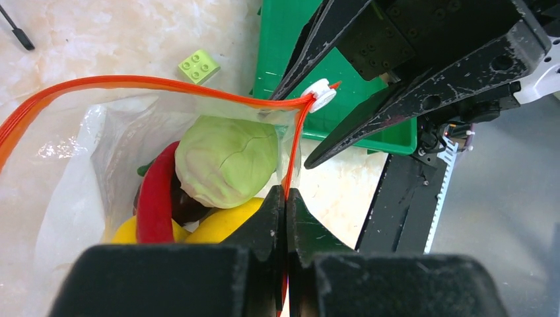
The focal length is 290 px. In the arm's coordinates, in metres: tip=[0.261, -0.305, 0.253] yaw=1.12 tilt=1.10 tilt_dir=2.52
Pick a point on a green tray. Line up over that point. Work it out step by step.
Green tray: at (284, 13)
Where the gripper would land: (251, 203)
Error right in the image ~ 0.075 m
Error up in the image ~ 0.297 m
Image right, in the arm's axes = (cos(yaw), sin(yaw)) = (cos(1.12), sin(1.12)) = (0.436, 0.900)
Image up, in the arm's axes = (-sin(yaw), cos(yaw)) = (-0.900, 0.436)
Move = error right * image right + error up * image up = 0.075 * (0.436, 0.900) + 0.297 * (-0.900, 0.436) = (-0.235, 0.197) m
New position = tip + move = (0.261, -0.305) + (-0.235, 0.197) = (0.026, -0.108) m
Distance to move = sqrt((-0.235)**2 + 0.197**2) = 0.307 m
Already lined up (within 0.02 m)? 0.307 >= 0.02, so no
